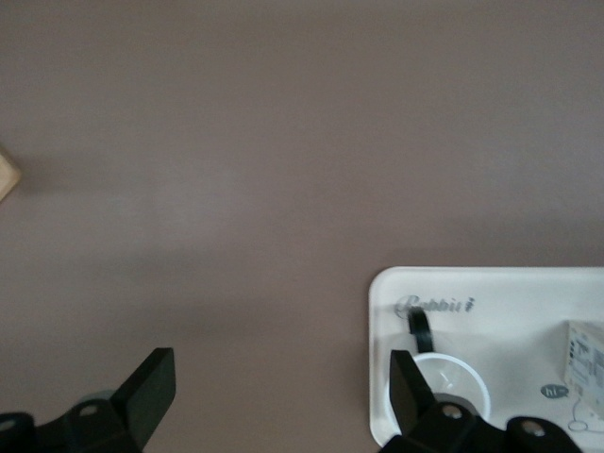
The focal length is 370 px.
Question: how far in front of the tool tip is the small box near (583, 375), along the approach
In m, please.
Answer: 0.180m.

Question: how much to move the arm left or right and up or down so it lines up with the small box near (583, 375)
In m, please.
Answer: 0.280m to the right and 0.094m down.

